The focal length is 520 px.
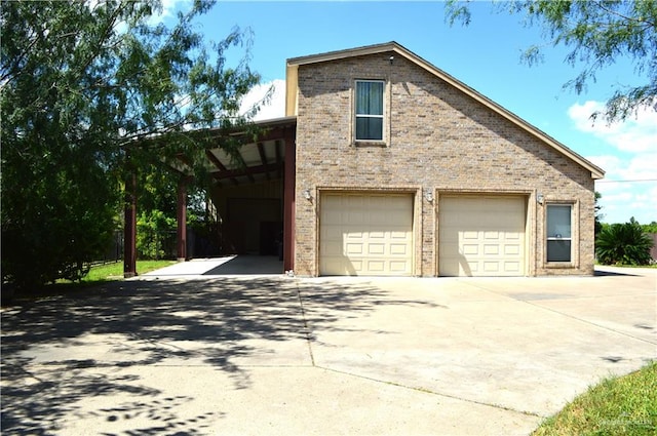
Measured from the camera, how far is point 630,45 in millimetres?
6586

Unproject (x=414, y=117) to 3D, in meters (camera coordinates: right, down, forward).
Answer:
(2.60, -3.05, 15.69)

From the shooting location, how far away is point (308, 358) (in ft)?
20.6

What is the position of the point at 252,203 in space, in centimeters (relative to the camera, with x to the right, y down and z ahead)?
(-478, -90, 3234)

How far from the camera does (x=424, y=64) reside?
51.2ft

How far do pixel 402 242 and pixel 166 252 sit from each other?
13030 millimetres

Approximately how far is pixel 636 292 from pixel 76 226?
13566mm

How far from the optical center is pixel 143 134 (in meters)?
9.75

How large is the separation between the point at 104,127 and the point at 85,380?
4.35m

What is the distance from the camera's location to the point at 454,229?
16.0m

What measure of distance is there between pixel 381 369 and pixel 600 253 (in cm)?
2248

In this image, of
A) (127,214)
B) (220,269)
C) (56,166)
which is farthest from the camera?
(220,269)

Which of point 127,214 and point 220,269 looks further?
point 220,269

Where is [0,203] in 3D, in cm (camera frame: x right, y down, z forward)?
(-529, -23, 835)

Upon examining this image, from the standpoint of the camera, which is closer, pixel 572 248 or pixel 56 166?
pixel 56 166

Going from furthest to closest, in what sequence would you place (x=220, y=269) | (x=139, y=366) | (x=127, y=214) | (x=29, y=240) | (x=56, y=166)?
1. (x=220, y=269)
2. (x=127, y=214)
3. (x=29, y=240)
4. (x=56, y=166)
5. (x=139, y=366)

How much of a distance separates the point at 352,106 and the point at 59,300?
9.34 m

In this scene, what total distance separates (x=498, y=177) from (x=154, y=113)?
1073 centimetres

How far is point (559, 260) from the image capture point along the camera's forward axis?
16.4m

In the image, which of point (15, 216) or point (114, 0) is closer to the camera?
point (114, 0)

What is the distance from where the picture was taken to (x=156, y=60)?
911 centimetres

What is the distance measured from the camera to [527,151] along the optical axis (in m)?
16.1

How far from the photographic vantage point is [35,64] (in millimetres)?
7758
